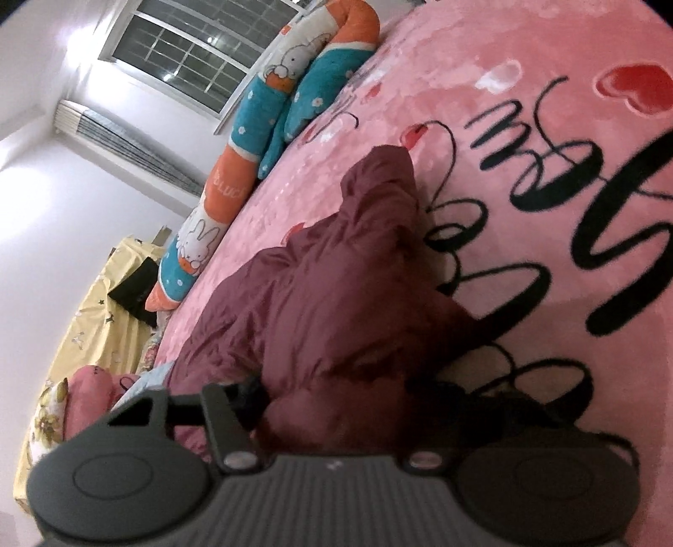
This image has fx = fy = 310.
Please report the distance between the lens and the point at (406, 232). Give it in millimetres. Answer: 130
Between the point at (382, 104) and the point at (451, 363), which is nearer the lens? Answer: point at (451, 363)
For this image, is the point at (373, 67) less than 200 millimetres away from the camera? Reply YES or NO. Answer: NO.
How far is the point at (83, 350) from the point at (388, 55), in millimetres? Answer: 1596
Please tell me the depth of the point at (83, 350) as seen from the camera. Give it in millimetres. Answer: 1097
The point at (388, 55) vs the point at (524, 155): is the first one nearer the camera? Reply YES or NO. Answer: NO.
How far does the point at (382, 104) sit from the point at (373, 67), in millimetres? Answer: 226
